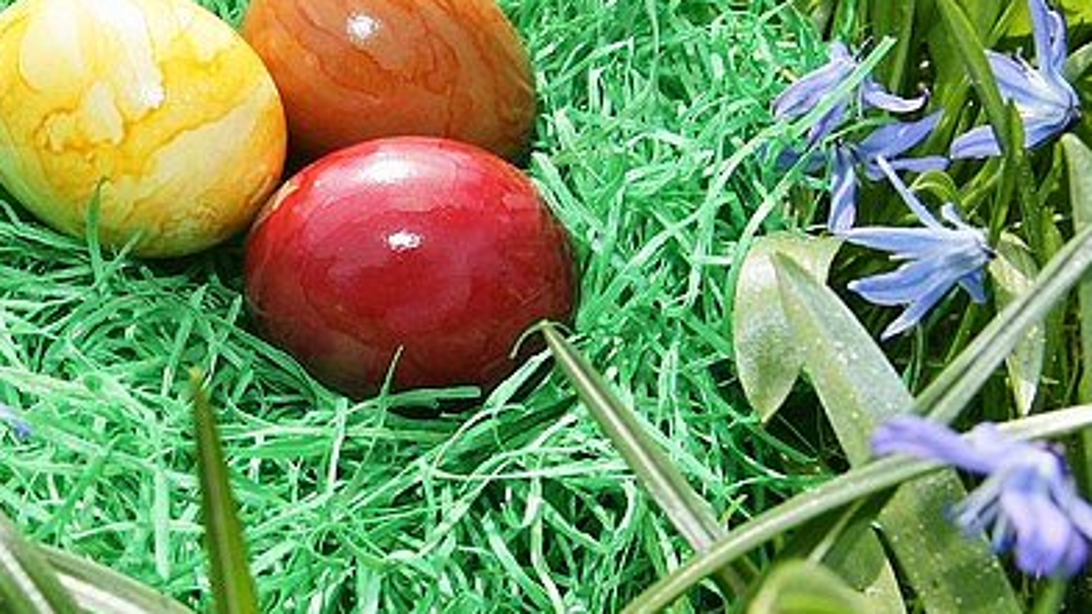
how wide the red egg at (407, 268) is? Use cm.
4.0 cm.
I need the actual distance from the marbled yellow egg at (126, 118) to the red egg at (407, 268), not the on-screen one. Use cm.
5.3 cm.
